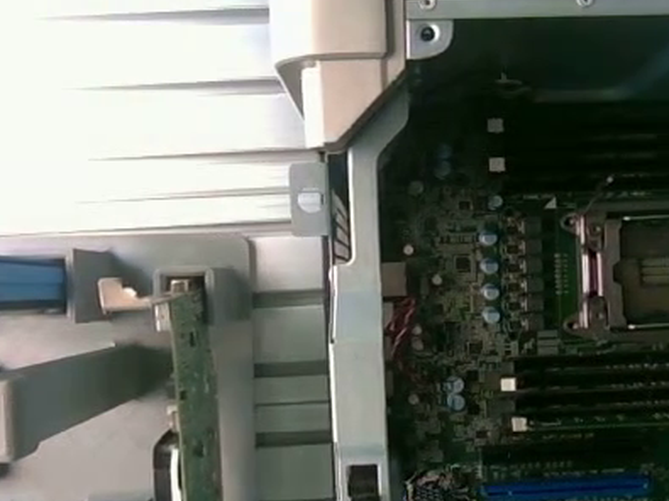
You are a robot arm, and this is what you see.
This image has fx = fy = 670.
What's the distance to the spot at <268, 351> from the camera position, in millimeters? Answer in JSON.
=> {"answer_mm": 381}
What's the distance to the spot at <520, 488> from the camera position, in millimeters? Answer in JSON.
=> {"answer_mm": 341}
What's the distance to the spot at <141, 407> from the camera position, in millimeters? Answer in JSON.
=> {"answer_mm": 380}
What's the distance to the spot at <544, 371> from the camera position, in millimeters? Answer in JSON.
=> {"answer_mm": 343}
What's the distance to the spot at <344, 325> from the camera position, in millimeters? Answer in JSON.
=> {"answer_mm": 213}
